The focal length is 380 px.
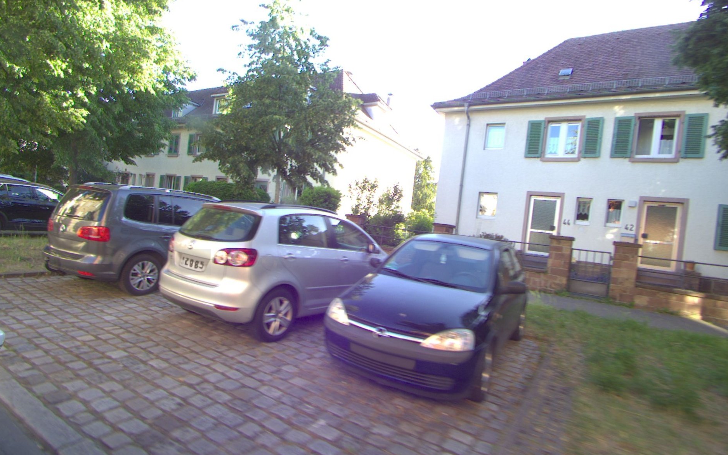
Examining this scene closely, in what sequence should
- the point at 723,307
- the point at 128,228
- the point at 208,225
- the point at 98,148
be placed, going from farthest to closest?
the point at 98,148 → the point at 723,307 → the point at 128,228 → the point at 208,225

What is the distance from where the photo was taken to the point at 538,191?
14.4m

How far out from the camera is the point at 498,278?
4.15 meters

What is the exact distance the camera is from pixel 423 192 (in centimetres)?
3795

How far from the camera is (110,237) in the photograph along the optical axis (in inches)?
217

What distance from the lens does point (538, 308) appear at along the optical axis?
758cm

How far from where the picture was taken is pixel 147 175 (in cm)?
2853

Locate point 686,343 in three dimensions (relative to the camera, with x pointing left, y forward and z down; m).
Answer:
(-5.02, 5.92, 1.74)

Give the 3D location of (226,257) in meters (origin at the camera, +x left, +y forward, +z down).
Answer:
(1.48, 4.13, 0.32)

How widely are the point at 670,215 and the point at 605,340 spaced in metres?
9.47

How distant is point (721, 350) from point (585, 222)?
8.60 meters

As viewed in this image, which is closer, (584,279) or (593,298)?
(593,298)

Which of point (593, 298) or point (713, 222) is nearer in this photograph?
point (593, 298)

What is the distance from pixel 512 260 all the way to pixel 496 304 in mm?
1273

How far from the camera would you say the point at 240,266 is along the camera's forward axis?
4.12 m

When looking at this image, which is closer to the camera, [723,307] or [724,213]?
[723,307]

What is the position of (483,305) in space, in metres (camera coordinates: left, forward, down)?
(-1.12, 3.57, 0.70)

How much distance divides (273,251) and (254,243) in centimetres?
26

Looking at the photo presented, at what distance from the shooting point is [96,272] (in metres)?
5.38

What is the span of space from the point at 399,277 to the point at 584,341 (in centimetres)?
335

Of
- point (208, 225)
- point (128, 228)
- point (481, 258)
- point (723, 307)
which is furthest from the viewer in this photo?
point (723, 307)

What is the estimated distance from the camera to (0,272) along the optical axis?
6116 mm

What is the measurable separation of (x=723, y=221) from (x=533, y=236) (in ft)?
17.6
